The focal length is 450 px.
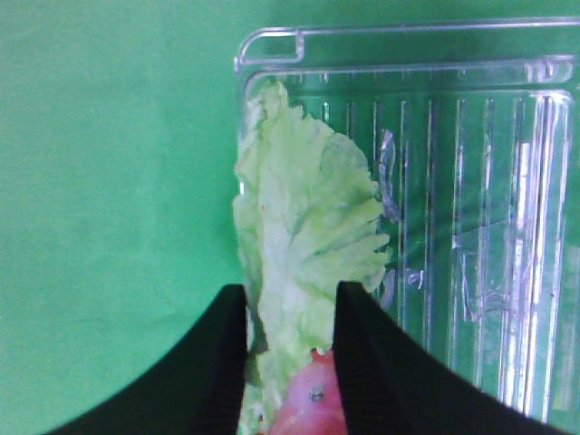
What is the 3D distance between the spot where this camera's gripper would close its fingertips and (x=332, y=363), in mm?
91

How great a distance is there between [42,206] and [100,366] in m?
0.079

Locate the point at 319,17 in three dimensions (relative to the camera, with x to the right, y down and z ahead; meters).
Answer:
(0.012, -0.072, 0.179)

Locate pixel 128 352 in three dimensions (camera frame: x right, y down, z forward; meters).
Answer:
(-0.075, 0.072, 0.210)

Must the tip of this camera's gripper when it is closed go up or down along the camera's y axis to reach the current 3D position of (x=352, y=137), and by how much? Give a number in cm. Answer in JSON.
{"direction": "up", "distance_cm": 5.7}

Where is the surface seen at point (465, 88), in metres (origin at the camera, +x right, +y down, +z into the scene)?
(0.071, -0.044, 0.179)

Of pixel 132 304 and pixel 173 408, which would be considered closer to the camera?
pixel 173 408

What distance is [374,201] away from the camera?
0.187 metres

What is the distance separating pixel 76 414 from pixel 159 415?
0.626 feet

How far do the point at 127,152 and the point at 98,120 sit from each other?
0.70 inches

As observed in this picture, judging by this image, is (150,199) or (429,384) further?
(150,199)

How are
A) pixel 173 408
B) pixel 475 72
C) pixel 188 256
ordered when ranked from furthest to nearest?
pixel 188 256 → pixel 475 72 → pixel 173 408

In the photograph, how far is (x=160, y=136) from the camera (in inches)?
7.55

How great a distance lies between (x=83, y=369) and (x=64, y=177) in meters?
0.092

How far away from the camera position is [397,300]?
19.5 cm

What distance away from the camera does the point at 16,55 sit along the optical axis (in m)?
0.190

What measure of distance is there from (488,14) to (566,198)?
8.0 cm

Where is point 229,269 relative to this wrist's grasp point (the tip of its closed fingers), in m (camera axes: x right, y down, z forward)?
(-0.026, 0.000, 0.079)

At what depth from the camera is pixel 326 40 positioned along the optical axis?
18.0 cm

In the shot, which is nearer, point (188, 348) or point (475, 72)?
point (188, 348)

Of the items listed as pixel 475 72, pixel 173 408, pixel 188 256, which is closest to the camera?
pixel 173 408

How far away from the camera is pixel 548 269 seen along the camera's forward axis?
0.189m

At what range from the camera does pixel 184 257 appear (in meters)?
0.200

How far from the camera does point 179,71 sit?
0.612ft

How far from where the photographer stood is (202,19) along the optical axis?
18.3cm

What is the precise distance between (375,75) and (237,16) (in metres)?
0.060

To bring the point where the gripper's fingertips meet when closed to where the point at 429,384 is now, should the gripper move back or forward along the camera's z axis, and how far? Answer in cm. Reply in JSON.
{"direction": "back", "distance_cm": 4.9}
